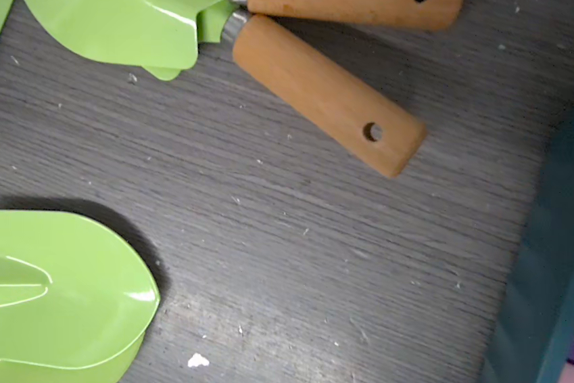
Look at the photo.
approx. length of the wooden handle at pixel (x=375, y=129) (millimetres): 78
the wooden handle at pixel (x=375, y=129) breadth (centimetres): 2.2
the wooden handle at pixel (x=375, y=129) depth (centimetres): 16.3
